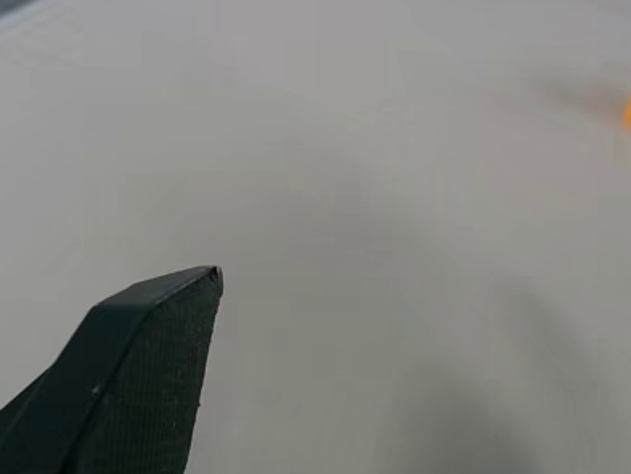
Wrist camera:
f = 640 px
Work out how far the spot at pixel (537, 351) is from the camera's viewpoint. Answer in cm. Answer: 14.1 centimetres
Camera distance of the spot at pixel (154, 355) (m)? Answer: 0.077 metres
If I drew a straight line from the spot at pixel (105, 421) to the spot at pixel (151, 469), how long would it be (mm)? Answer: 13 millimetres
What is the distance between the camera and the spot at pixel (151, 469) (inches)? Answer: 2.9 inches
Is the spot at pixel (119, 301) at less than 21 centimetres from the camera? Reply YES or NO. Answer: YES
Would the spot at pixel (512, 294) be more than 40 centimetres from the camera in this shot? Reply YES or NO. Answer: NO
